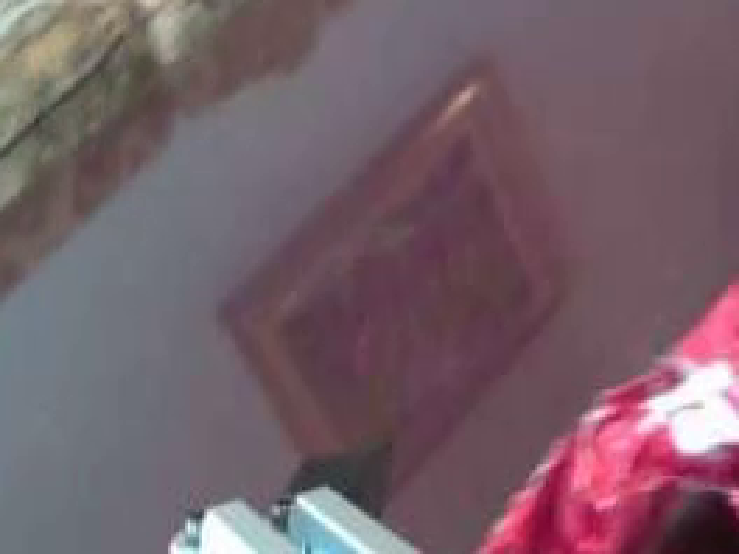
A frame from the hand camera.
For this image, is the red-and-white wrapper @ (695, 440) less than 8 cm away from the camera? No.
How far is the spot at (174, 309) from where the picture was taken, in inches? Around 18.2 in.
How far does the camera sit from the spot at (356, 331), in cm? Around 38.0 cm.
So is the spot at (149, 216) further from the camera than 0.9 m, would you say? No.
